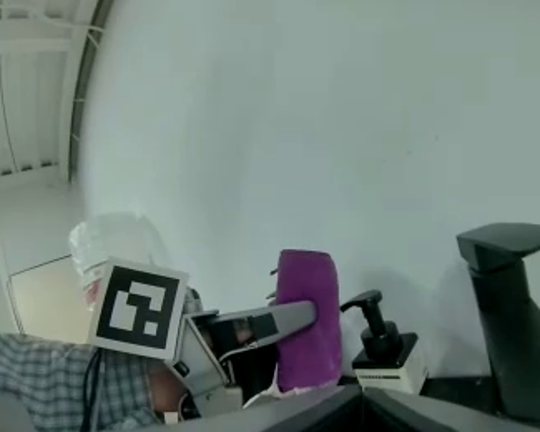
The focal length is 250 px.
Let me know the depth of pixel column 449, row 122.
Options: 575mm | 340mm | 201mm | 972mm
201mm
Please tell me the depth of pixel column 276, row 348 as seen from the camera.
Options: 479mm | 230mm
230mm
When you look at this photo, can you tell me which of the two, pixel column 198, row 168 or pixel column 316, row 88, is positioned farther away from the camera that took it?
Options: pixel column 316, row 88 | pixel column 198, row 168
pixel column 198, row 168
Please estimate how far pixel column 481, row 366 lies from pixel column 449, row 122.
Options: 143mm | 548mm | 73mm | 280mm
280mm
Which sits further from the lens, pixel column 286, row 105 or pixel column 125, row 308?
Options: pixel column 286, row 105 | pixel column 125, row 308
pixel column 286, row 105
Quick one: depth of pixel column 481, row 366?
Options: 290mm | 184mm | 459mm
184mm
